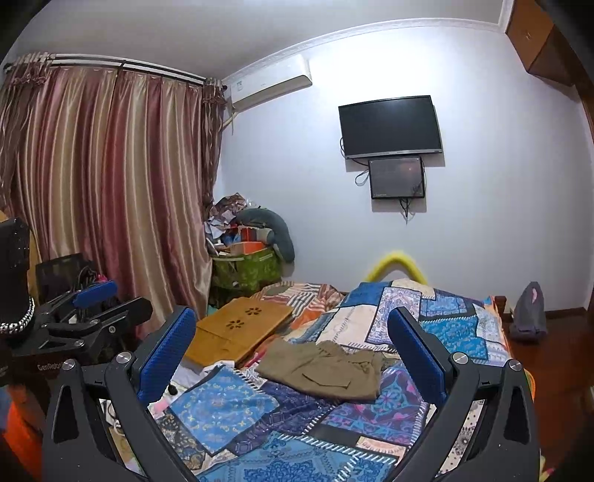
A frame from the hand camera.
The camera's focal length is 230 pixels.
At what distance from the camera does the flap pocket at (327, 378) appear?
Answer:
47 cm
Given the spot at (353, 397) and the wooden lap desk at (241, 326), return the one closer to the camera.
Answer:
The spot at (353, 397)
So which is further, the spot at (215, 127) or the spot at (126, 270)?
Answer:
The spot at (215, 127)
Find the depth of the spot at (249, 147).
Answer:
210 cm
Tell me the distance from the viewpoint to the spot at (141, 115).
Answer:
140 cm
